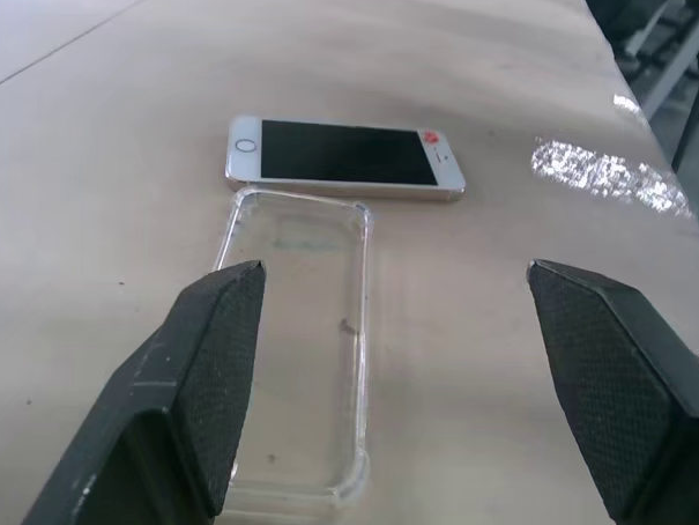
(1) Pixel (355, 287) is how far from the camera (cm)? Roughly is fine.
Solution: It's about 18 cm away.
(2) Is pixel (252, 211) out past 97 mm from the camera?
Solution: Yes.
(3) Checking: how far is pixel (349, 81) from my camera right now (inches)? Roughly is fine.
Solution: Its depth is about 12 in.
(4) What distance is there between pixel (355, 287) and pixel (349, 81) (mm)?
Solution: About 171 mm apart.
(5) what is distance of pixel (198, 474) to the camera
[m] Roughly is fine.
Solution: Approximately 0.06 m.
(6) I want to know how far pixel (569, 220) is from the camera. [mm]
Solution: Depth: 229 mm.
